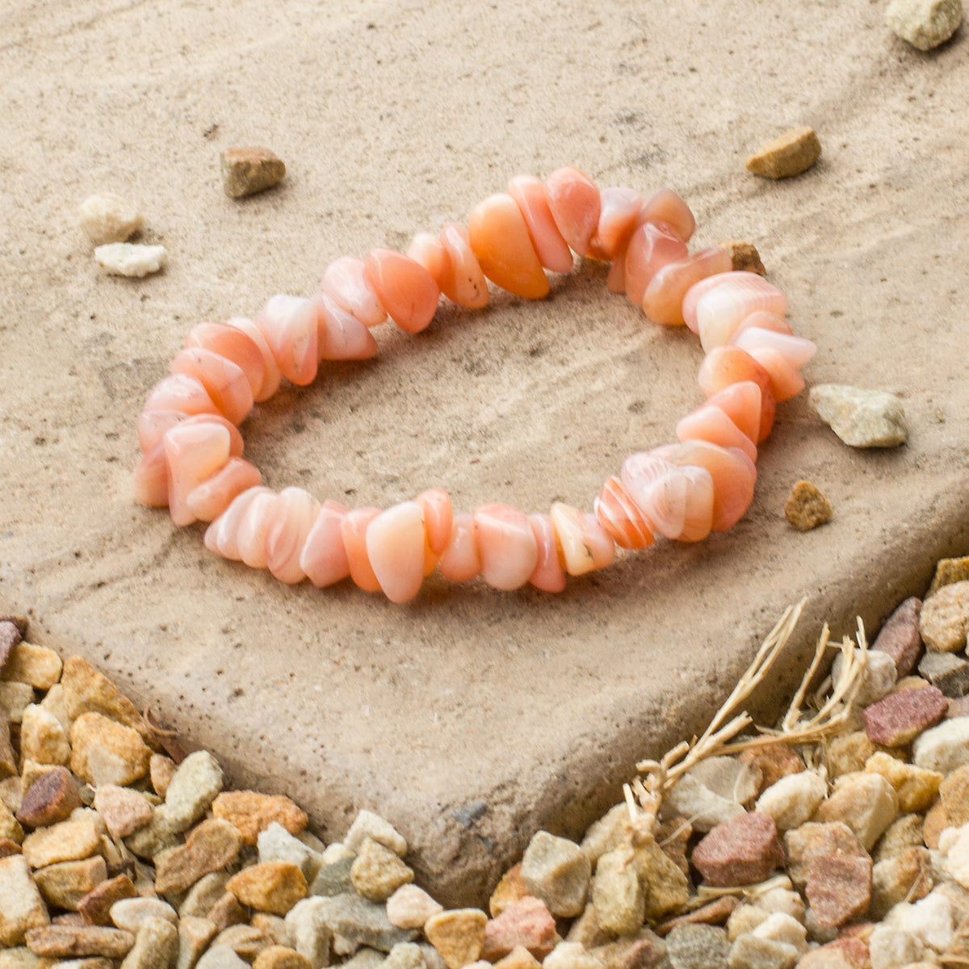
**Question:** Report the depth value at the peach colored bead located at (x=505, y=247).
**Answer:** ~22.8 centimeters.

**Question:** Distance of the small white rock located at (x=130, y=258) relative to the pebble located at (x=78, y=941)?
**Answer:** ~9.8 centimeters.

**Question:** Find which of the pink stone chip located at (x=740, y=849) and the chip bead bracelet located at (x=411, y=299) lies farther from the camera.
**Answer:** The chip bead bracelet.

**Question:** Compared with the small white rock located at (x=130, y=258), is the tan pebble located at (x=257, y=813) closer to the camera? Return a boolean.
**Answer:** True

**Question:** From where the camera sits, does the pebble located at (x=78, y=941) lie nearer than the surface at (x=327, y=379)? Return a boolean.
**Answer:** True

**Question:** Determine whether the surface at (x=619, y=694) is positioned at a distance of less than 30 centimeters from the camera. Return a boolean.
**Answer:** True

